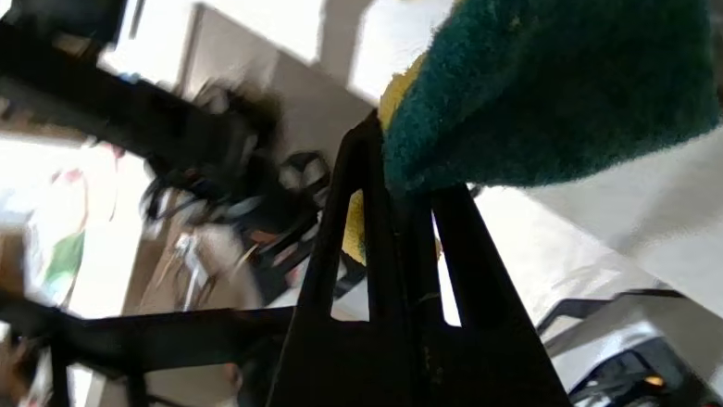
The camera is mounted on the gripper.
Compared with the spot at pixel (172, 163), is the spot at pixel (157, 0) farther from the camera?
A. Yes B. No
A
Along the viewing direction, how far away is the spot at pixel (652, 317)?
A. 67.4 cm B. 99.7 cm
B
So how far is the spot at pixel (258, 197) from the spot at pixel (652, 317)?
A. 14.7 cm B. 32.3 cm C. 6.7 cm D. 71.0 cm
D
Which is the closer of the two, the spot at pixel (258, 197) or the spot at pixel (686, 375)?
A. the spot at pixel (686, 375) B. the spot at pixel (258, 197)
B
